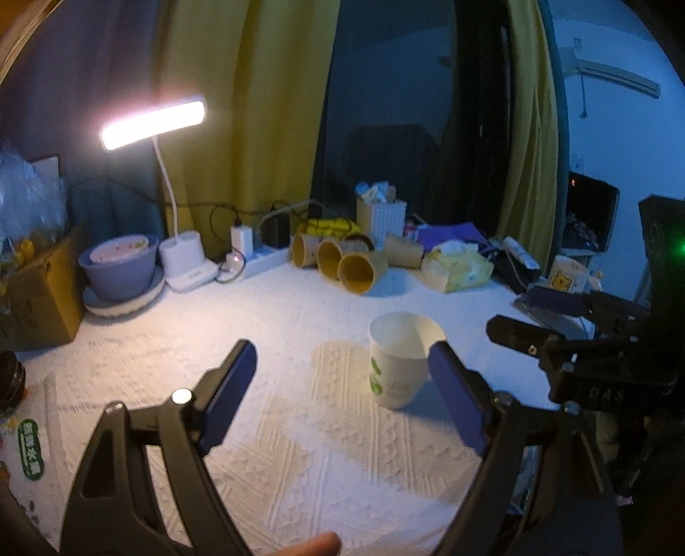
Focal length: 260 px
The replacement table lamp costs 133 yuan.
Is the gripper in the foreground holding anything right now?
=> No, its jaws are open and it isn't gripping anything.
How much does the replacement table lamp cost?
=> It costs 133 yuan.
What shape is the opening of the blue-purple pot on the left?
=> The opening of the pot is round.
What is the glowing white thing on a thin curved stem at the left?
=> It is a desk lamp that is switched on.
Depth estimate for the white paper cup located at (400, 358), please. Tell me briefly.
=> Around 200 millimeters.
